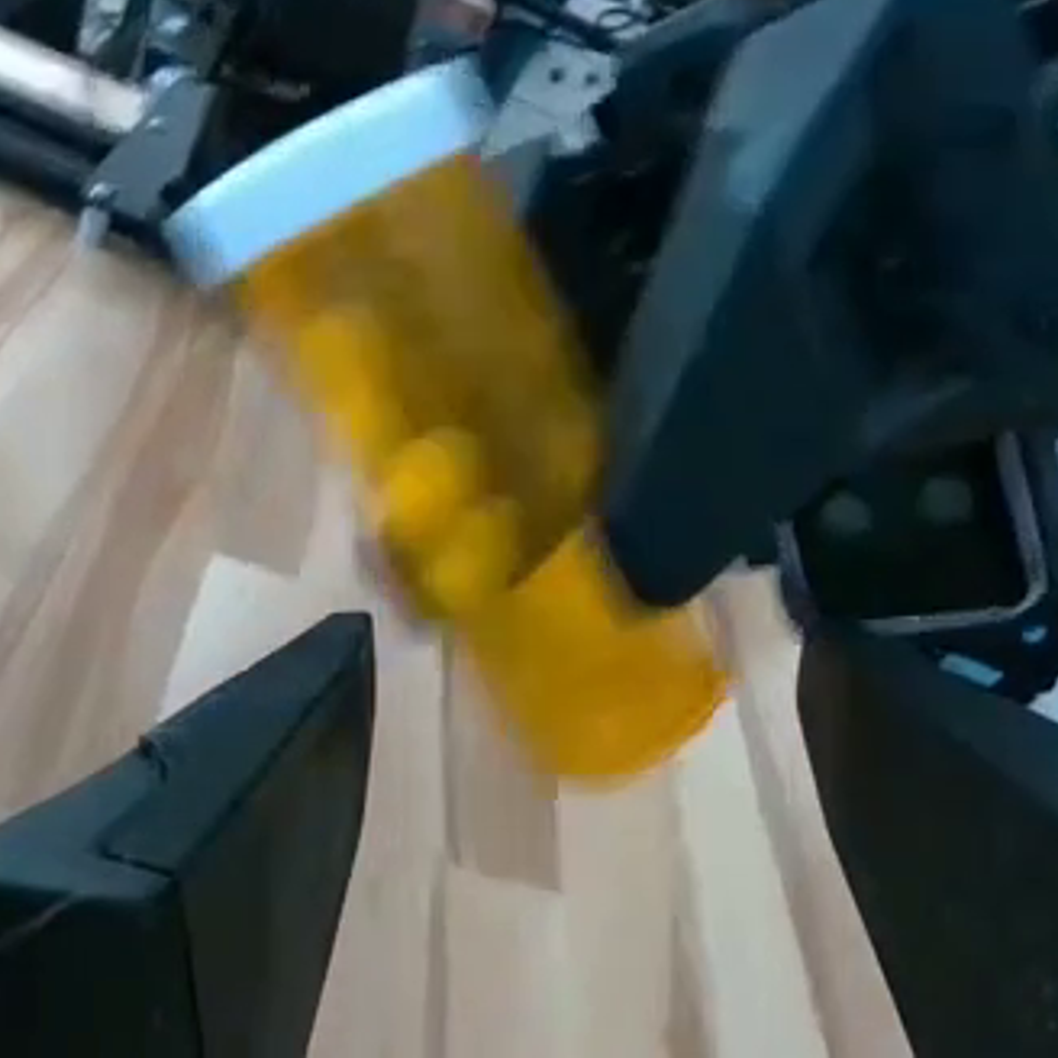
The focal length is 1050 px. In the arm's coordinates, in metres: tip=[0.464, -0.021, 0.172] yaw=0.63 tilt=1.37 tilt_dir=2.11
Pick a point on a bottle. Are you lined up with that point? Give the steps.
Bottle: pixel (446, 446)
Spot straight below the gripper: (610, 668)
Gap right in the picture ≈ -0.027 m
Gap up in the picture ≈ -0.005 m, ignoring height (the point only appears above the landing spot because of the viewpoint)
Picture right, in the arm's axes = (cos(yaw), sin(yaw)) = (cos(0.63), sin(0.63)) = (0.808, 0.589)
Picture up, in the arm's axes = (-sin(yaw), cos(yaw)) = (-0.589, 0.808)
Move = gap right × picture right + gap up × picture up = -0.027 × (0.808, 0.589) + (-0.005) × (-0.589, 0.808) = (-0.019, -0.020) m
Goal = tip + move = (0.464, -0.021) + (-0.019, -0.020) = (0.445, -0.041) m
Length of the move = √((-0.019)² + (-0.020)²) = 0.028 m
Lined up (within 0.02 m)? 0.028 ≥ 0.02, so no
